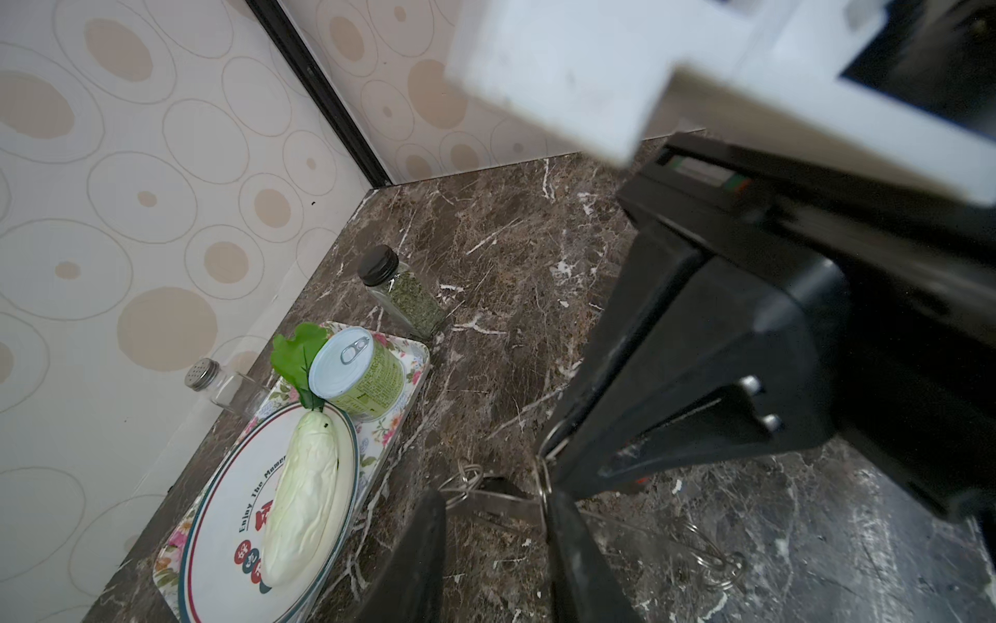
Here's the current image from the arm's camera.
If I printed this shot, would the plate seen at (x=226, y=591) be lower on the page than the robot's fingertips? yes
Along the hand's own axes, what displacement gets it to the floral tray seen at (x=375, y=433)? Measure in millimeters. 123 left, then 181 down, then 206 forward
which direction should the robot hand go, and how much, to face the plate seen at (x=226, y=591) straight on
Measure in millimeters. 239 left, then 260 down
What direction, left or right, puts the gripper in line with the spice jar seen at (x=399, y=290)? left
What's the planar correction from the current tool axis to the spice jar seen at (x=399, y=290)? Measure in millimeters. 98 left, then 58 down
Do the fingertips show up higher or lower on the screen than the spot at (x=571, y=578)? higher
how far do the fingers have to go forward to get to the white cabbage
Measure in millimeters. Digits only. 131
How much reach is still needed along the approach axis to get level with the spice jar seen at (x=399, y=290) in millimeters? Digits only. 269
